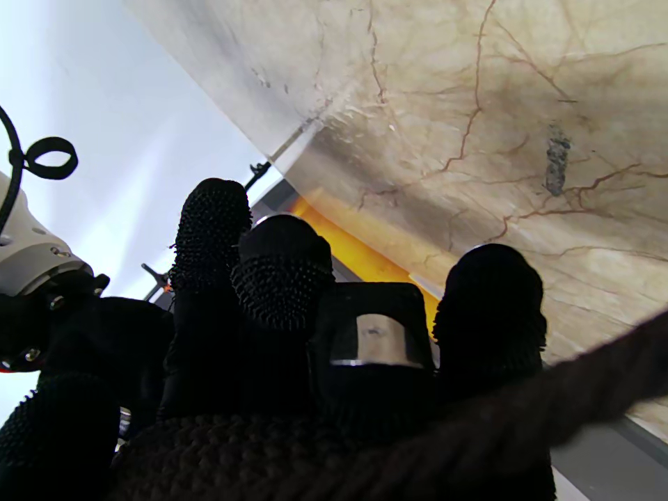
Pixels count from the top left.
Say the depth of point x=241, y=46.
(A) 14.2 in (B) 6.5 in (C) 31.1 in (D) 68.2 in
A
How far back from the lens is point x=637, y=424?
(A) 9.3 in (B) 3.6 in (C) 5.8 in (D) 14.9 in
D
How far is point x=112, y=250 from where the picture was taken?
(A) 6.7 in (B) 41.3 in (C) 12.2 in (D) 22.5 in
B
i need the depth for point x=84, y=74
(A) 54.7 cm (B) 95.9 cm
B
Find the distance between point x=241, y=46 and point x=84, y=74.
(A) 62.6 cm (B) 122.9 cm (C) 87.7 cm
C
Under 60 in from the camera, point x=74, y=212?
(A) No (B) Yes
B
